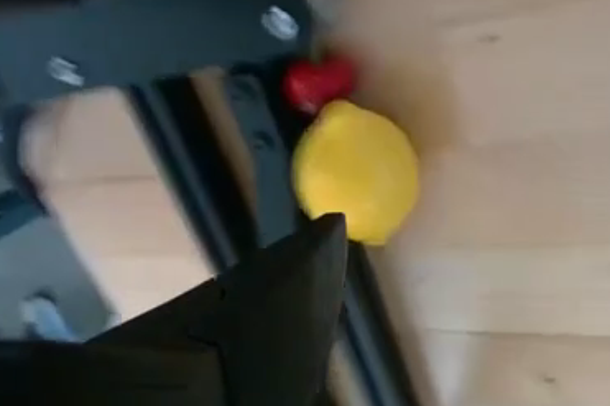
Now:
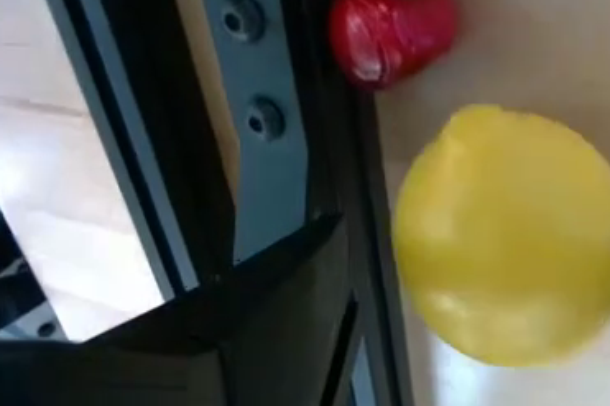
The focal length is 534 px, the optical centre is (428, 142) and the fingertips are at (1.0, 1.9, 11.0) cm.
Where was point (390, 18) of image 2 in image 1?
[314, 80]
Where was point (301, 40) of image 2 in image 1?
[271, 99]
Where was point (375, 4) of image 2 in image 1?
[305, 74]
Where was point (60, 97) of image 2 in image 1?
[133, 169]
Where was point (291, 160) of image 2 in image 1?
[278, 161]
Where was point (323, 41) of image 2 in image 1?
[283, 98]
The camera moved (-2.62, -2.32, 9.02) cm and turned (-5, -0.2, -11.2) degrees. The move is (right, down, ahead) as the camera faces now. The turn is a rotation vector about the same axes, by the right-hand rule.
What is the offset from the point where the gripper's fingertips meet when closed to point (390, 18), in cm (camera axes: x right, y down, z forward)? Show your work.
Same point in image 1: (314, 80)
Lens distortion: small
Without the rotation = (314, 80) rotated by (5, 0.2, 11.2) degrees = (333, 11)
Disparity in x = 333 - 390 = -57 px
Pixels from centre = 333 - 428 = -95 px
Depth = (focal length · move right - pixels from centre · move ahead) / disparity = (534 · (-2.62) - (-95) · 9.02) / (-57) = (-1399.08 - (-856.9)) / (-57) = -542.18 / (-57) = 9.5 cm
Right of the camera = (x - centre x) · depth / focal length = (390 - 428) · 9.5 / 534 = -0.7 cm
Down from the camera = (y - centre y) · depth / focal length = (18 - 142) · 9.5 / 534 = -2.2 cm
From the fingertips = (right, down, depth) - fingertips = (-0.7, -2.2, 9.5) - (1.0, 1.9, 11.0) = (-1.7, -4.1, -1.5) cm
Would closing now pinch that exact spot? no
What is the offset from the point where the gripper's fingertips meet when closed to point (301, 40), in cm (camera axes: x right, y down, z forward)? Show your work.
Same point in image 1: (271, 99)
Lens distortion: small, but there's too little parallax to triangulate reliably
Estimated depth ≈ 9.8 cm
Right of the camera = (x - centre x) · depth / focal length = (301 - 428) · 9.8 / 534 = -2.3 cm
Down from the camera = (y - centre y) · depth / focal length = (40 - 142) · 9.8 / 534 = -1.9 cm
From the fingertips = (right, down, depth) - fingertips = (-2.3, -1.9, 9.8) - (1.0, 1.9, 11.0) = (-3.3, -3.8, -1.2) cm
Would closing now pinch that exact spot? no
